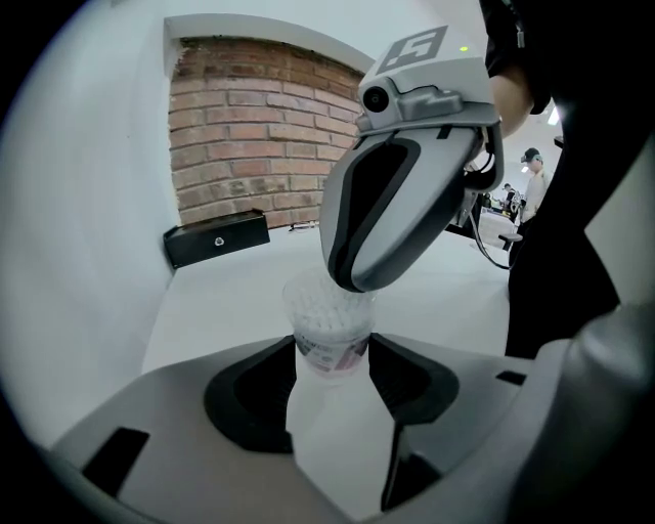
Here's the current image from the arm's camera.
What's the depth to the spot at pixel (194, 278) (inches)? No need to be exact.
About 9 inches.
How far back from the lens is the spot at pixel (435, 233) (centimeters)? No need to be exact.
6 centimeters or so.
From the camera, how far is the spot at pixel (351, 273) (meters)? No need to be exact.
Somewhere near 0.06 meters.
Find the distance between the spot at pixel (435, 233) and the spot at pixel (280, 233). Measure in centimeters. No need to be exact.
Close to 44 centimeters.
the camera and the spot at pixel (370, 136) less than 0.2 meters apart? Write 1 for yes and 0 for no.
1
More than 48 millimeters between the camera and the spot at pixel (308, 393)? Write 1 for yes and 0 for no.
1
